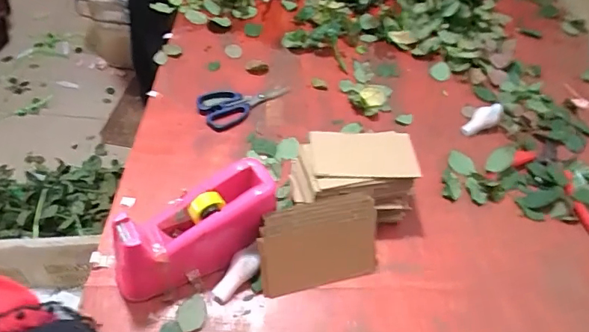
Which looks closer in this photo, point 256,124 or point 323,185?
point 323,185

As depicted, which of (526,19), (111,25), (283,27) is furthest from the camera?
(111,25)

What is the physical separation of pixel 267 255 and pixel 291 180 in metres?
0.13

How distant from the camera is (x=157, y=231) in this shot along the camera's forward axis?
1.714 feet

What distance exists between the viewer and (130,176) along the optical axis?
65.5 cm

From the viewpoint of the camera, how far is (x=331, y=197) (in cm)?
56.6

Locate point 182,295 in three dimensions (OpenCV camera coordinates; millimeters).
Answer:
(-135, 155, 546)

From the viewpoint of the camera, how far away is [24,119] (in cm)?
177.9

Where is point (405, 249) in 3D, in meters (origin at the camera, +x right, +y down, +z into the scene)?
(0.149, 0.112, 0.612)

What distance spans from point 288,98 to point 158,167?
9.93 inches

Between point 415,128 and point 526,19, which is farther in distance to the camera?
point 526,19

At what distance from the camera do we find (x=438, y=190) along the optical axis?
67.6 cm

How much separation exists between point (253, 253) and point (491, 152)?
421 millimetres

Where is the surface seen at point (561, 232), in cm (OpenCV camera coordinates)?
(38.0, 9.5, 64.8)

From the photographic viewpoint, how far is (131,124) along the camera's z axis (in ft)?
5.77

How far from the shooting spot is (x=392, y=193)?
0.58 meters

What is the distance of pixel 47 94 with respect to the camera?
1.83 metres

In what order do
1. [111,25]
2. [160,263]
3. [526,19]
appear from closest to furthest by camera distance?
[160,263]
[526,19]
[111,25]

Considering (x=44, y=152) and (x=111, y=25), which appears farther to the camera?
(x=111, y=25)

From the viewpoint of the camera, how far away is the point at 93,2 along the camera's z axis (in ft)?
5.60

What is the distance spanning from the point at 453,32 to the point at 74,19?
173.8 cm

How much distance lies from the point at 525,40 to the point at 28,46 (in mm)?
1993

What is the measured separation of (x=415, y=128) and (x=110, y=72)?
61.03 inches
